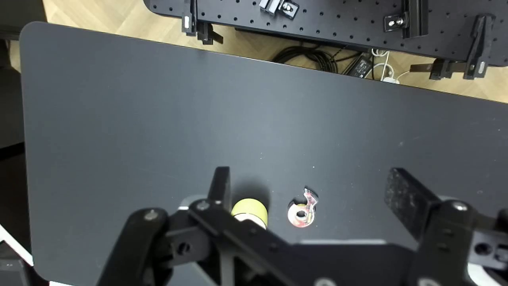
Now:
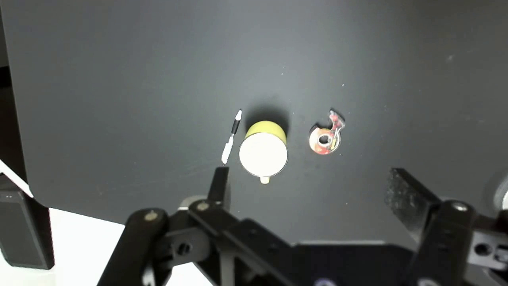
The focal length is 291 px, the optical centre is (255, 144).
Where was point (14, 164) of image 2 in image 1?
[17, 232]
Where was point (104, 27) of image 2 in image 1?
[109, 125]
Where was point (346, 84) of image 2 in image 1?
[316, 167]
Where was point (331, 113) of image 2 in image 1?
[305, 190]
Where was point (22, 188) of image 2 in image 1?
[23, 257]
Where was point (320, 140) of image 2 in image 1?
[298, 215]
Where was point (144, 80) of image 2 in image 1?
[142, 166]
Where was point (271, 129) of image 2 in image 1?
[253, 209]
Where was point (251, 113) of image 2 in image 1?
[236, 191]
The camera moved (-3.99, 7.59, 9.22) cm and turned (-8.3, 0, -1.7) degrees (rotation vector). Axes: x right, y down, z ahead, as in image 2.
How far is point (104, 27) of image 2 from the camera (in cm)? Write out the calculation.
In image 1: (109, 125)
Lens distortion: small
With the camera's turn undone = (109, 125) rotated by (8.3, 0, 1.7) degrees = (107, 77)
Disparity in y = 77 − 27 = 50 px
Pixels from centre = 77 − 144 = -67 px
Depth = (focal length × move down − pixels from centre × move ahead) / disparity = (291 × 7.59 − (-67) × 9.22) / 50 = (2208.69 − (-617.74)) / 50 = 2826.43 / 50 = 56.5 cm
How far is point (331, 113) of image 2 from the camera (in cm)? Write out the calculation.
In image 1: (305, 190)
Lens distortion: small
With the camera's turn undone = (305, 190) rotated by (8.3, 0, 1.7) degrees = (304, 149)
Disparity in y = 149 − 113 = 36 px
Pixels from centre = 149 − 144 = 5 px
Depth = (focal length × move down − pixels from centre × move ahead) / disparity = (291 × 7.59 − 5 × 9.22) / 36 = (2208.69 − 46.1) / 36 = 2162.59 / 36 = 60.1 cm
